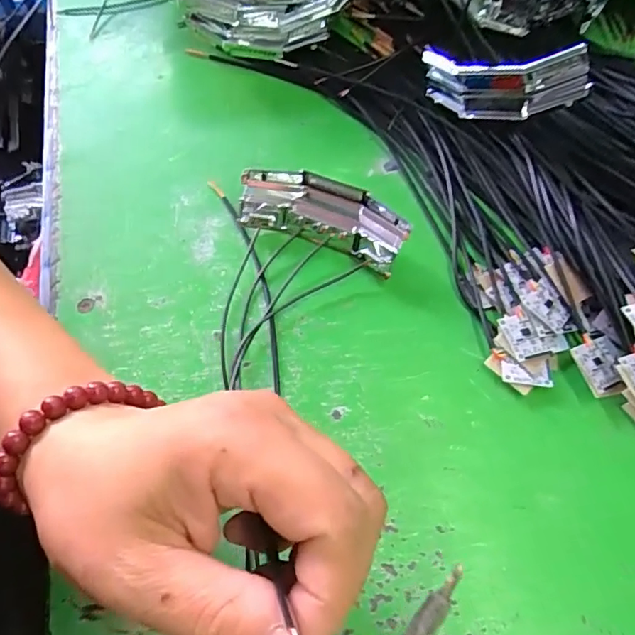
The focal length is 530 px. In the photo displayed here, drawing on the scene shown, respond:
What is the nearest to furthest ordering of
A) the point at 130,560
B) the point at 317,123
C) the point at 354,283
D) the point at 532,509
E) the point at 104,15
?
the point at 130,560
the point at 532,509
the point at 354,283
the point at 317,123
the point at 104,15

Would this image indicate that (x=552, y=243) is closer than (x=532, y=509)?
No

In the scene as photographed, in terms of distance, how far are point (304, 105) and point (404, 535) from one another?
0.282 metres

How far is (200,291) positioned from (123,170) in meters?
0.111

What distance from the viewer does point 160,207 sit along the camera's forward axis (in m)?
0.329

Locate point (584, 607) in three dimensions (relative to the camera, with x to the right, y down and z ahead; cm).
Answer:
(11.4, 12.3, 22.6)

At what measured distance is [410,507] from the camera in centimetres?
24.5

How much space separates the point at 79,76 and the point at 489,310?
1.070 feet

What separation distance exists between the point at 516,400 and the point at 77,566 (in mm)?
208

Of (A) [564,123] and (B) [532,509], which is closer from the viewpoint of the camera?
(B) [532,509]

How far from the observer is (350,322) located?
11.35 inches

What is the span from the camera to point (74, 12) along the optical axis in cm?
41.5

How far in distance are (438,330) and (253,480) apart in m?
0.174

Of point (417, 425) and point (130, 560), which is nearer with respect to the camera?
point (130, 560)

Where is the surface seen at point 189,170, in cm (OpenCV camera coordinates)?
(-8.3, -9.5, 34.3)

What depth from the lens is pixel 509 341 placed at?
0.898 feet

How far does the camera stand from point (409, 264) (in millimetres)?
304

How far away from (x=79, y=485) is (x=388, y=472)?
0.145 m

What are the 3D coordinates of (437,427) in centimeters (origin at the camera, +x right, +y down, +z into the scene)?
(5.9, 5.4, 26.1)

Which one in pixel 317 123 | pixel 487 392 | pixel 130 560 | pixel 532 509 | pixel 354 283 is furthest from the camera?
pixel 317 123

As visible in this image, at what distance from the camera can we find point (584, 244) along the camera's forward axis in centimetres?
28.9

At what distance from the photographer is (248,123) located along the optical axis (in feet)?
1.184

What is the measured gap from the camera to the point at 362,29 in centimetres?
39.9
